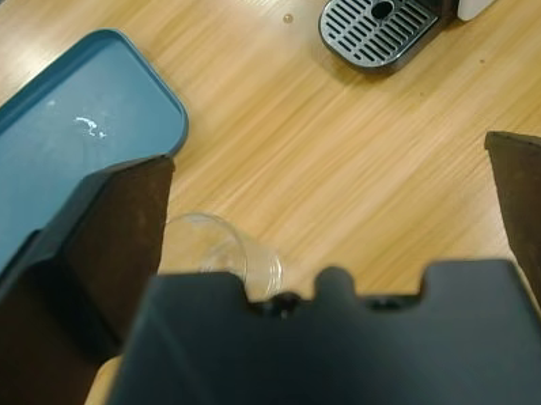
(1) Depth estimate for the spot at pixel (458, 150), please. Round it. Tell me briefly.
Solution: Looks like 0.30 metres.
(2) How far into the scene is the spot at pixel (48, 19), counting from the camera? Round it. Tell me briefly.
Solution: Around 0.47 metres.
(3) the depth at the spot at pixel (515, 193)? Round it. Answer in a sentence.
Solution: That's 0.10 metres.
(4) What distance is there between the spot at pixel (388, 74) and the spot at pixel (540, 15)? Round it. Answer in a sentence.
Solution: It comes to 0.13 metres.
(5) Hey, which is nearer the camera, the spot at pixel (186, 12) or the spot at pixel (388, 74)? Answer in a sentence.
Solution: The spot at pixel (388, 74) is closest.
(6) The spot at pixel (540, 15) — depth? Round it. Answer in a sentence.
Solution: I'd estimate 0.30 metres.
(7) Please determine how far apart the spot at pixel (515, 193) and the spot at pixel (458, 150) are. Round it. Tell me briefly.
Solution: ~0.22 metres
